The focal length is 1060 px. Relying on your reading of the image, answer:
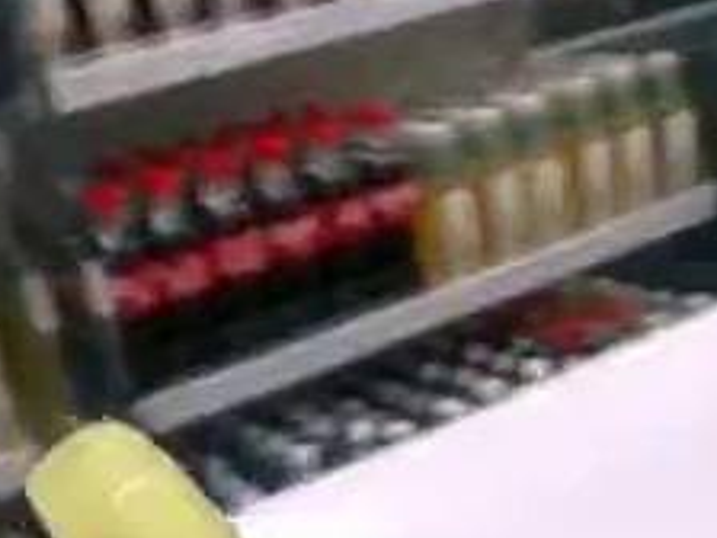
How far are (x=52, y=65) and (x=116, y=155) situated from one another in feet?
0.98

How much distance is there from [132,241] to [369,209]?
0.982ft

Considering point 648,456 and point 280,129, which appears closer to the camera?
point 648,456

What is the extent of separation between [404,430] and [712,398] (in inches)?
25.53

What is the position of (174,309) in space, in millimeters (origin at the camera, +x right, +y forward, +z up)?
(-208, 1180, -44)

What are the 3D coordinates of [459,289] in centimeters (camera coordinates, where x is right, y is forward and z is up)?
(11.6, 134.0, -2.8)

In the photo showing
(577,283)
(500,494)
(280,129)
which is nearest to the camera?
(500,494)

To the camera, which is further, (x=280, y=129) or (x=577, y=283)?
(x=577, y=283)

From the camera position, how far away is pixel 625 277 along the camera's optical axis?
1750mm

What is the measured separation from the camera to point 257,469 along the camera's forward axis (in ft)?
4.32

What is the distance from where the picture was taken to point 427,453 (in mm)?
699

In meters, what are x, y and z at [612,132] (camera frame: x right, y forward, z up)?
(0.320, 1.495, 0.170)

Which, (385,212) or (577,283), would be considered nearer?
(385,212)

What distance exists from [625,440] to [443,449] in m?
0.11

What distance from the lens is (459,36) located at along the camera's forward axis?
70.07 inches

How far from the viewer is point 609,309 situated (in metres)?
1.55

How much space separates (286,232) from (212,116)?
32.2 centimetres

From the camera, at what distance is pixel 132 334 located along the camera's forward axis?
1.15 metres

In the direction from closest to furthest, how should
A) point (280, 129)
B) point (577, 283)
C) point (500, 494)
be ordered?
point (500, 494)
point (280, 129)
point (577, 283)

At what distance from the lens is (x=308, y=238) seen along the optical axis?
1262 mm

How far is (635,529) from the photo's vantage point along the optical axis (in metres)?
0.55

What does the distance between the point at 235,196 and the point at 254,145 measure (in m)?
0.07

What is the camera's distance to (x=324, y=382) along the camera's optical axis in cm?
149.5
